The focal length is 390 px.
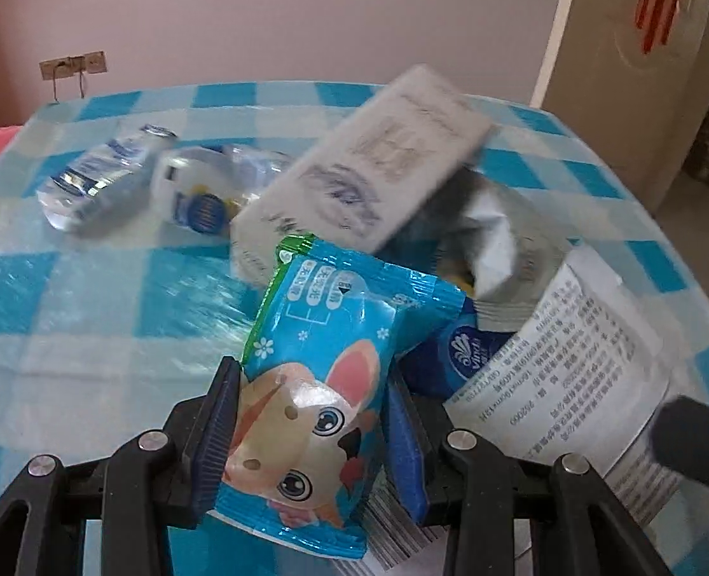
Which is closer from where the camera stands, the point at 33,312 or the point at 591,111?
the point at 33,312

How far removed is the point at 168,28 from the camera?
3.400 ft

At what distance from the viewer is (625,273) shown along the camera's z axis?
23.8 cm

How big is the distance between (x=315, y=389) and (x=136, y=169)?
181 mm

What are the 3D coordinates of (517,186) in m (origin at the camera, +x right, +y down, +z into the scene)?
(0.129, -0.077, 0.279)

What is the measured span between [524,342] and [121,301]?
169 millimetres

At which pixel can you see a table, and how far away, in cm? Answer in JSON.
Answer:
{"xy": [72, 311], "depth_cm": 14.9}

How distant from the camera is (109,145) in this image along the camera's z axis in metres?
0.204

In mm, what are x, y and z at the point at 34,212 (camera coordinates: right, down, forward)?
(-201, -46, 183)

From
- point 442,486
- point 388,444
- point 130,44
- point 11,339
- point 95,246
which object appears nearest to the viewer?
point 442,486

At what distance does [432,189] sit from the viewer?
163 millimetres

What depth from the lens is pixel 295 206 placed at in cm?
15.7

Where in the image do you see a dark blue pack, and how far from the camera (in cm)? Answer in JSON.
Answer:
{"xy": [460, 355], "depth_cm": 13.1}

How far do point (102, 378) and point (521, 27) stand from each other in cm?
154.5

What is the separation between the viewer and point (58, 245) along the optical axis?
171 mm

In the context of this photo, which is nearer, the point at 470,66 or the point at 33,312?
the point at 33,312

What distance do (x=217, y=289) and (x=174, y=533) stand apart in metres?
0.110

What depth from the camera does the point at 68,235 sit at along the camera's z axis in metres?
0.177

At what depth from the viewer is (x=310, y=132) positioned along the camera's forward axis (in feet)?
0.918

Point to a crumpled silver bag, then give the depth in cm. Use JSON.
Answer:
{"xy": [498, 247], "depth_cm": 16.3}

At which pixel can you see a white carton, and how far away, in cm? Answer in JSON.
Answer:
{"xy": [378, 164], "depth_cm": 16.6}

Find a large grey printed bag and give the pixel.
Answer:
(587, 355)

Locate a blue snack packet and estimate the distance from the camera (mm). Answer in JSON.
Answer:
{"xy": [333, 381], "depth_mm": 107}
